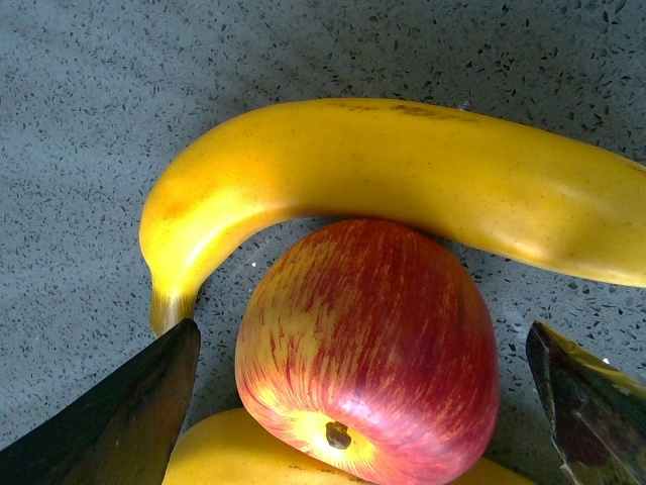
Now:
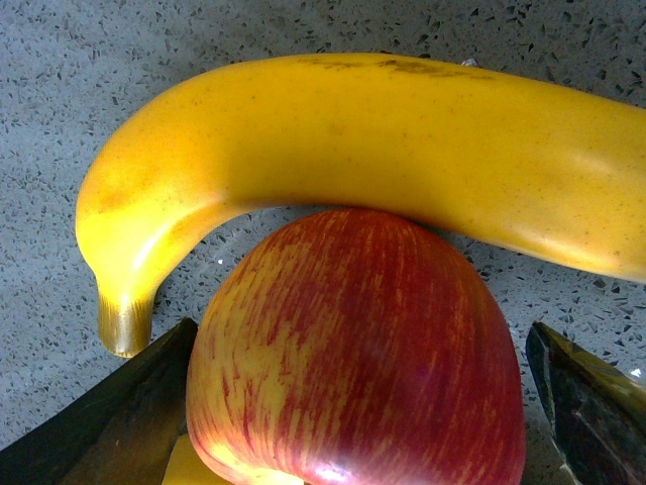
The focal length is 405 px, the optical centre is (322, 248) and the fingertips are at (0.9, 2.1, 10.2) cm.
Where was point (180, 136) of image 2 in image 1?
[233, 160]
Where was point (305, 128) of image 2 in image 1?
[333, 156]
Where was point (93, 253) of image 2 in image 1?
[152, 252]
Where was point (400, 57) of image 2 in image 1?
[407, 102]
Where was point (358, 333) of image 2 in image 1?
[371, 304]
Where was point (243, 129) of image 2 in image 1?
[284, 156]
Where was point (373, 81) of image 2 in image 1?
[386, 121]
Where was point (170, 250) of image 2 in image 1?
[215, 251]
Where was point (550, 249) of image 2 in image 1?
[521, 251]
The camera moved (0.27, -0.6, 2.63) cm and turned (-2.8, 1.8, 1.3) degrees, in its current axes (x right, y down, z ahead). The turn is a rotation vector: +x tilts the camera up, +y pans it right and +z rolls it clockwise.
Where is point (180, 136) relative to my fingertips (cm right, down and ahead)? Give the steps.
In image 1: (233, 160)
Lens distortion: small
Without the rotation = (233, 160) rotated by (2.8, -1.8, -1.3) degrees = (216, 141)
Disparity in x = 216 − 180 = 36 px
Pixels from centre = 216 − 322 = -106 px
Depth = (focal length × move right − pixels from centre × move ahead) ÷ disparity = (405 × 0.27 − (-106) × 2.63) ÷ 36 = (109.35 − (-278.78)) ÷ 36 = 388.13 ÷ 36 = 10.8 cm
Right of the camera = (x − centre x) × depth ÷ focal length = (180 − 322) × 10.8 ÷ 405 = -3.8 cm
Down from the camera = (y − centre y) × depth ÷ focal length = (136 − 248) × 10.8 ÷ 405 = -3.0 cm
Offset = (right, down, depth) − fingertips = (-3.8, -3.0, 10.8) − (0.9, 2.1, 10.2) = (-4.7, -5.1, 0.6) cm
Between the fingers? no
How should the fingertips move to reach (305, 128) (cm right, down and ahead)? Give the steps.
In image 1: (333, 156)
Lens distortion: small, but the point shifts too little to triangulate reliably
Depth by eye ≈ 9.4 cm
Right of the camera = (x − centre x) × depth ÷ focal length = (305 − 322) × 9.4 ÷ 405 = -0.4 cm
Down from the camera = (y − centre y) × depth ÷ focal length = (128 − 248) × 9.4 ÷ 405 = -2.8 cm
Offset = (right, down, depth) − fingertips = (-0.4, -2.8, 9.4) − (0.9, 2.1, 10.2) = (-1.3, -4.9, -0.8) cm
Between the fingers? no
